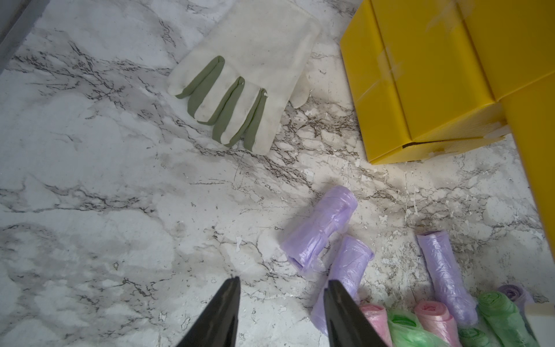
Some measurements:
<question>Which side should I shove the pink roll at pixel (436, 319) from, left or right, so it slides out of the frame across the closer side edge?</question>
<answer>left</answer>
<question>Which arrow key, right or left, moves a cursor on this image from the glove at pixel (238, 75) toward the pink roll at pixel (436, 319)?</question>
<answer>right</answer>
